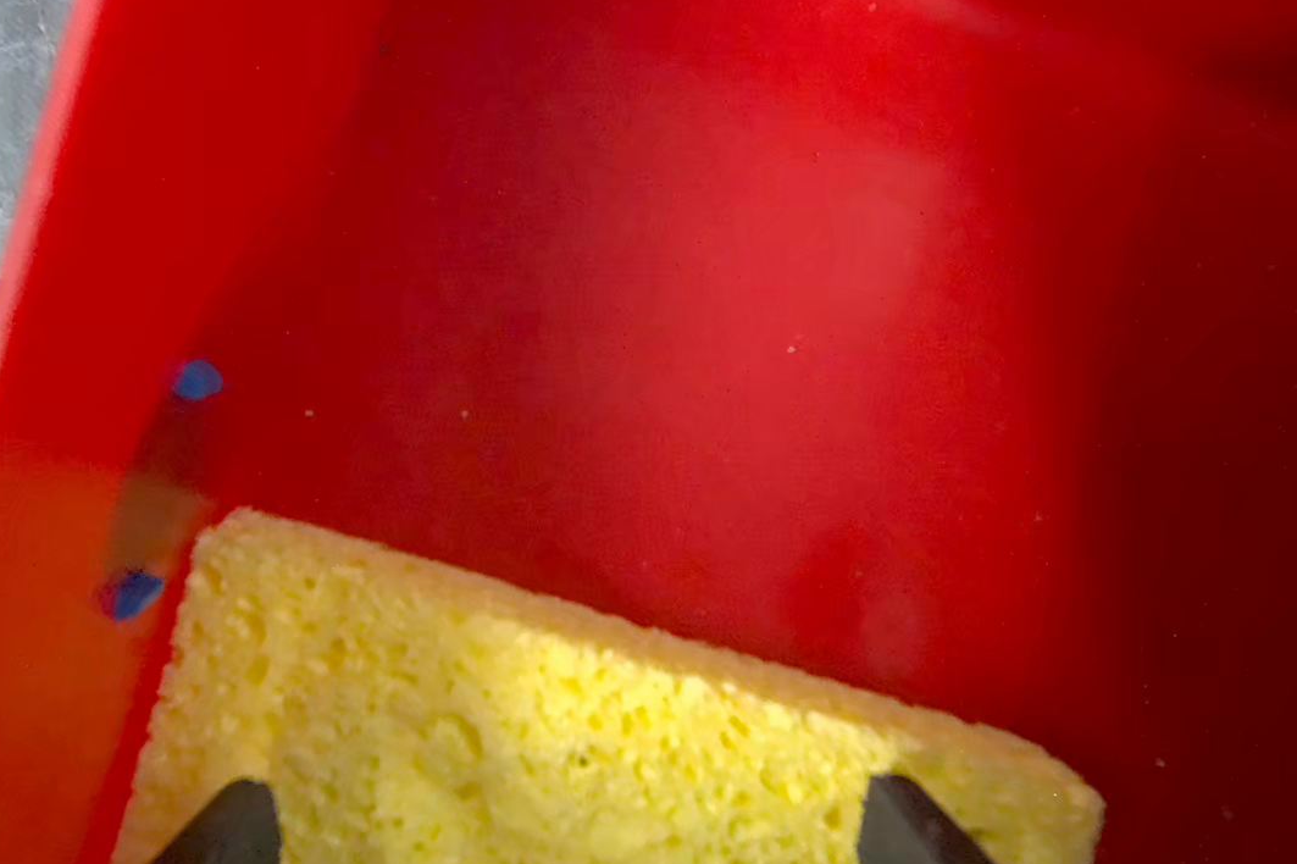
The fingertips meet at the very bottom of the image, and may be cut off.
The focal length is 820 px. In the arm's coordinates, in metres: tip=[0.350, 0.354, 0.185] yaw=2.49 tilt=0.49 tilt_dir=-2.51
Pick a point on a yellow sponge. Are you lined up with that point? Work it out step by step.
Yellow sponge: pixel (574, 798)
Spot straight below the gripper: (566, 779)
Offset right in the picture ≈ 0.000 m
Offset up in the picture ≈ -0.002 m
Picture right, in the arm's axes = (cos(yaw), sin(yaw)) = (cos(2.49), sin(2.49)) = (-0.795, 0.606)
Picture up, in the arm's axes = (-sin(yaw), cos(yaw)) = (-0.606, -0.795)
Move = offset right × picture right + offset up × picture up = 0.000 × (-0.795, 0.606) + (-0.002) × (-0.606, -0.795) = (0.001, 0.002) m
Goal = tip + move = (0.350, 0.354) + (0.001, 0.002) = (0.351, 0.356) m
Distance to move = √(0.001² + 0.002²) = 0.002 m
Lined up (within 0.02 m)? 0.002 < 0.02, so yes
